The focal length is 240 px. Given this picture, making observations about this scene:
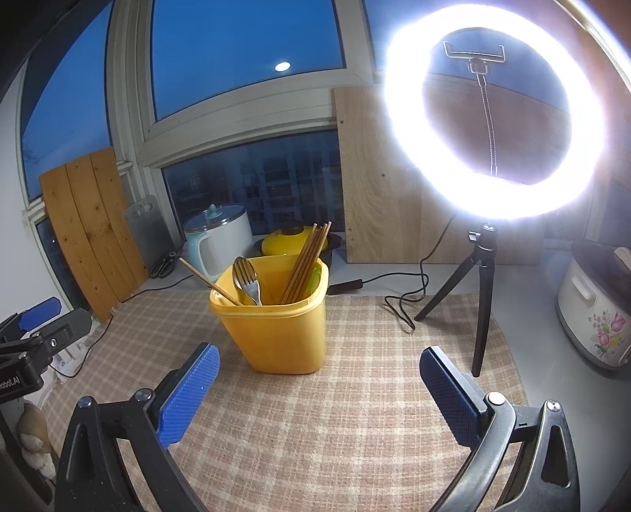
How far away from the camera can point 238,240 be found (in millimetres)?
549

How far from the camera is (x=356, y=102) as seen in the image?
41.0cm

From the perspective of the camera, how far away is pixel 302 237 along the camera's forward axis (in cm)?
49.7

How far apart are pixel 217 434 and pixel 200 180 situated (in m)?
0.690

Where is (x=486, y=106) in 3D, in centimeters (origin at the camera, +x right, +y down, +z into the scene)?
(18.1, -17.9, 16.6)

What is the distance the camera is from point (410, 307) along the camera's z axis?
42.2cm

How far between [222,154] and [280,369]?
1.968ft

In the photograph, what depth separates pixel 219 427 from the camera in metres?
0.261

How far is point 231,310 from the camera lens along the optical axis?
0.839ft

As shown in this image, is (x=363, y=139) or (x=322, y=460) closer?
(x=322, y=460)

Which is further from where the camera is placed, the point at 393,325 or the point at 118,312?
the point at 118,312

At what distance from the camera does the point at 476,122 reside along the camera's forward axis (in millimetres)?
364

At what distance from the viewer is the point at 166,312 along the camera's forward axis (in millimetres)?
487

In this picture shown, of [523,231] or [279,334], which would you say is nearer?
[279,334]

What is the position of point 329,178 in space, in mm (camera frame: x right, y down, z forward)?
(31, -249, 601)

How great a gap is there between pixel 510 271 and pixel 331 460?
1.861 feet

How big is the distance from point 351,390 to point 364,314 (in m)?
0.155

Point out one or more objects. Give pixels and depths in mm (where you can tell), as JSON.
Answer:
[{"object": "yellow plastic holder", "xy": [275, 327], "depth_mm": 264}, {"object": "single chopstick", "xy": [208, 282]}, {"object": "rice cooker", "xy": [595, 307]}, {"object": "tripod", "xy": [483, 284], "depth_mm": 262}]
